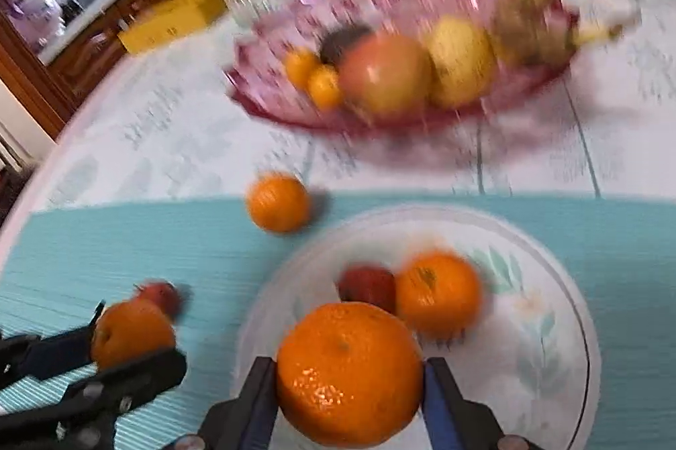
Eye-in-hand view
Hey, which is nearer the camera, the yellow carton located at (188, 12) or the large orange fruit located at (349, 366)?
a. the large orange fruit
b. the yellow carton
a

